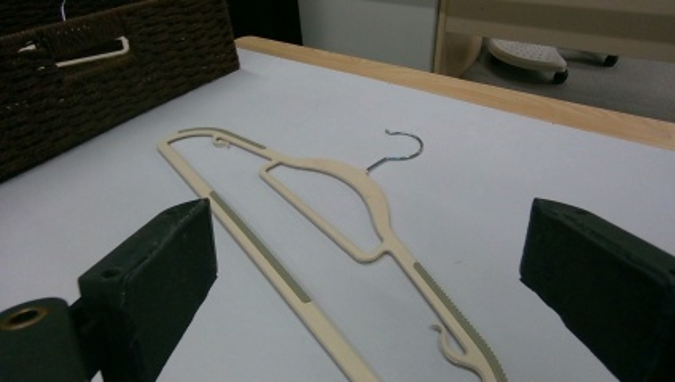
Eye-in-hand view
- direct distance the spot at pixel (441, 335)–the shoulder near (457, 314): 1.8 centimetres
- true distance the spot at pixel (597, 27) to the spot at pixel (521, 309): 130.6 centimetres
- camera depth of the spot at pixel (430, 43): 144.6 centimetres
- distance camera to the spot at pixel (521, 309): 21.6 centimetres
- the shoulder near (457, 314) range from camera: 21.6 centimetres
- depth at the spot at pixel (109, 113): 41.5 centimetres
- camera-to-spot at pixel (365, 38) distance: 160.3 centimetres
